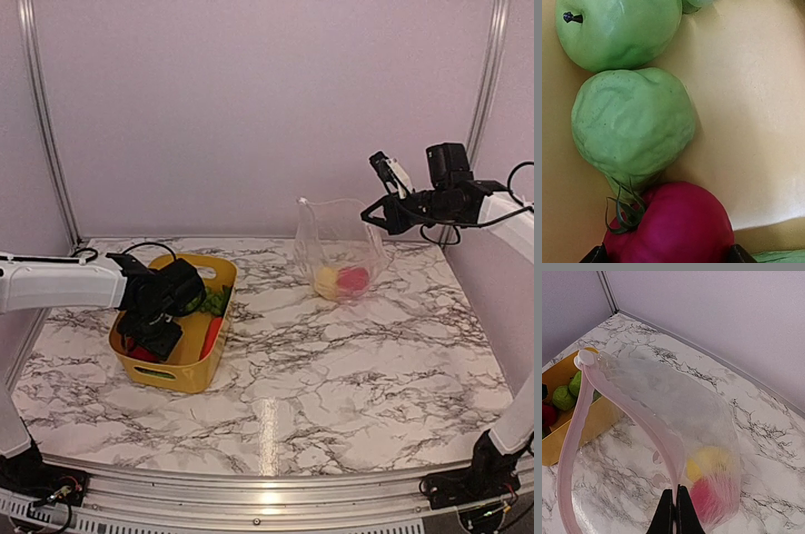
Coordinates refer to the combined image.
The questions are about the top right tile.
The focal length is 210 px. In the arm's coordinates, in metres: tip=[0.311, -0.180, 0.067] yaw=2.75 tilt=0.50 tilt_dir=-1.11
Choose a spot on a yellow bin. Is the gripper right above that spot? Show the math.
Yellow bin: at (760, 120)
Going straight down, the gripper lands at: (667, 257)
Offset right in the image ≈ 0.042 m
Offset up in the image ≈ 0.066 m
Image right, in the arm's axes = (cos(yaw), sin(yaw)) = (cos(2.75), sin(2.75)) = (-0.924, 0.382)
Image up, in the arm's axes = (-sin(yaw), cos(yaw)) = (-0.382, -0.924)
Move = offset right × image right + offset up × image up = 0.042 × (-0.924, 0.382) + 0.066 × (-0.382, -0.924) = (-0.064, -0.045) m
New position = tip + move = (0.311, -0.180) + (-0.064, -0.045) = (0.247, -0.225) m
Distance to move = √((-0.064)² + (-0.045)²) = 0.078 m
Lined up (within 0.02 m)? 0.078 ≥ 0.02, so no
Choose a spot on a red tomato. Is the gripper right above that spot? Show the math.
Red tomato: at (671, 240)
Going straight down, the gripper lands at: (667, 257)
Offset right in the image ≈ 0.007 m
Offset up in the image ≈ 0.018 m
Image right, in the arm's axes = (cos(yaw), sin(yaw)) = (cos(2.75), sin(2.75)) = (-0.924, 0.382)
Image up, in the arm's axes = (-sin(yaw), cos(yaw)) = (-0.382, -0.924)
Move = offset right × image right + offset up × image up = 0.007 × (-0.924, 0.382) + 0.018 × (-0.382, -0.924) = (-0.013, -0.014) m
New position = tip + move = (0.311, -0.180) + (-0.013, -0.014) = (0.298, -0.194) m
Distance to move = √((-0.013)² + (-0.014)²) = 0.019 m
Lined up (within 0.02 m)? 0.019 < 0.02, so yes
